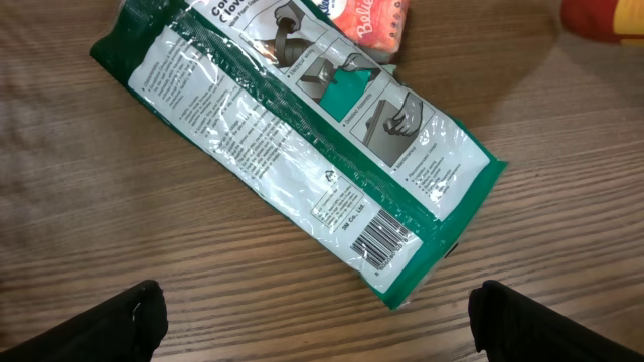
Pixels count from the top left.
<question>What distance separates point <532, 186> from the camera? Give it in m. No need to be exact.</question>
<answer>From the lens, point <532, 186> is about 0.29m away.</answer>
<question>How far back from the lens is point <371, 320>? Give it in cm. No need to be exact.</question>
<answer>From the viewpoint of this photo, point <371, 320> is 26cm away.</answer>
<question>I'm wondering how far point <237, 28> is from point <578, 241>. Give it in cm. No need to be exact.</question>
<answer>The straight-line distance between point <578, 241> and point <237, 28> is 33cm.</answer>
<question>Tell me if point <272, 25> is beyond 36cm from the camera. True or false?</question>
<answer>False.</answer>
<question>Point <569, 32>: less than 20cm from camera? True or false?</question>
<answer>False.</answer>
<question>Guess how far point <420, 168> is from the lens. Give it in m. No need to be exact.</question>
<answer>Point <420, 168> sits 0.23m from the camera.</answer>
